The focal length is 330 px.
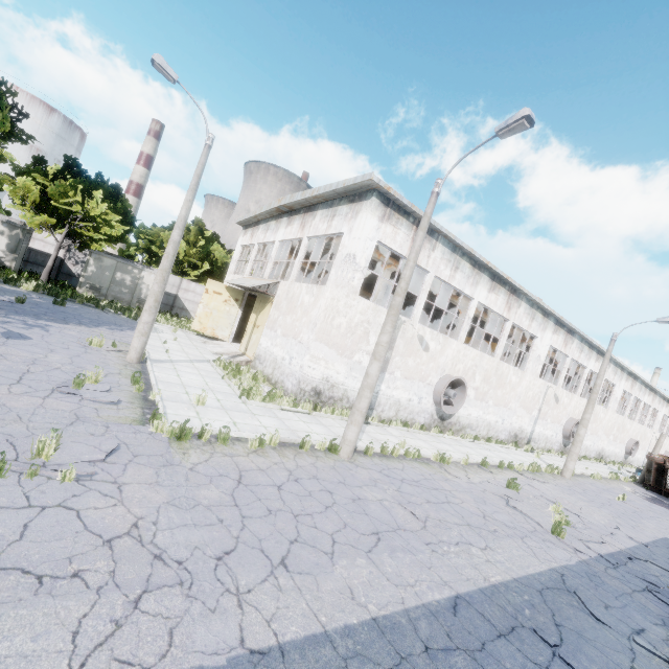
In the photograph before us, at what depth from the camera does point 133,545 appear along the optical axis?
4.34 meters

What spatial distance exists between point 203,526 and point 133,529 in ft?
3.15

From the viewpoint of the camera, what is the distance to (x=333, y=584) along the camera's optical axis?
487 centimetres

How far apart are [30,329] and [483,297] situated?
69.3 feet

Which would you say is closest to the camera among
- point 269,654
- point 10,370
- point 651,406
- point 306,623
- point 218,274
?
point 269,654

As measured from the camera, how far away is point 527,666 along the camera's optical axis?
4613 mm

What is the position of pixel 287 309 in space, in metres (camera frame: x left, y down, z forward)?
(2.46, -1.30, 17.70)

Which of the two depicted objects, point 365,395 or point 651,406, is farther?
point 651,406

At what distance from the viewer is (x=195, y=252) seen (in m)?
33.1

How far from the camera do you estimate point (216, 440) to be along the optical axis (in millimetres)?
8289

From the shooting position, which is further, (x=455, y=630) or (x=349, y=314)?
(x=349, y=314)

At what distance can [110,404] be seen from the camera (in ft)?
27.1

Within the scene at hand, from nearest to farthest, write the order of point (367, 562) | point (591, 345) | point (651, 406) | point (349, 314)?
1. point (367, 562)
2. point (349, 314)
3. point (591, 345)
4. point (651, 406)

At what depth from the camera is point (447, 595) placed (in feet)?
18.1

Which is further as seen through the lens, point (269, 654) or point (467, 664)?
point (467, 664)

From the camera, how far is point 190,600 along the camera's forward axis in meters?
3.86

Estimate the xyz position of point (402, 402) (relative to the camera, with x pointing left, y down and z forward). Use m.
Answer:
(-3.60, 3.60, 17.58)

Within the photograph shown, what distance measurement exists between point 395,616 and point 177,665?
2915 millimetres

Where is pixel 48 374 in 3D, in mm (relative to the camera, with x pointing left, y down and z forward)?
(7445, 1048, 8711)

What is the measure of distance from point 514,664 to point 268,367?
48.1ft

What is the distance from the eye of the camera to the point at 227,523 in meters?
5.39

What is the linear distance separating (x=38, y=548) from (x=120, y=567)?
929 mm

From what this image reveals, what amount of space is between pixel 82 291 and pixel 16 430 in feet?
78.0
